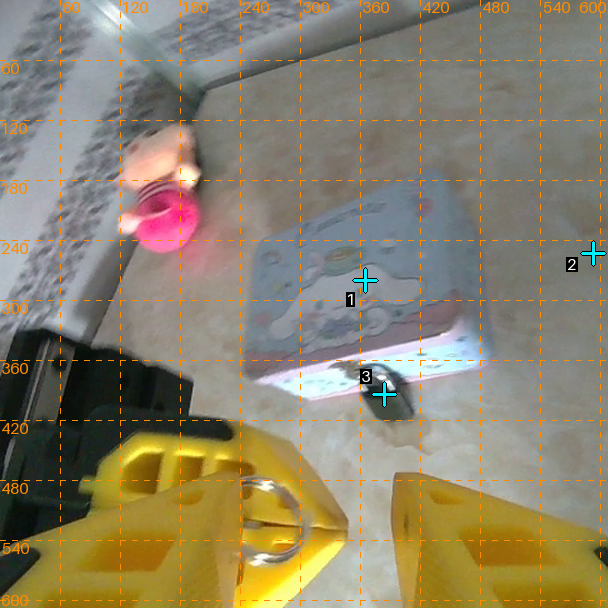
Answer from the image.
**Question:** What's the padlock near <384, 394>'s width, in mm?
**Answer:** Approx. 32 millimetres.

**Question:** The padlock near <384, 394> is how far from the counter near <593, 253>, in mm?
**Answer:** Approx. 172 millimetres.

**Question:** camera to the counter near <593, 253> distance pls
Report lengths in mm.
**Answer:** Approx. 333 millimetres.

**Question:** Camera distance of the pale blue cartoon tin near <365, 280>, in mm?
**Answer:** Approx. 344 millimetres.

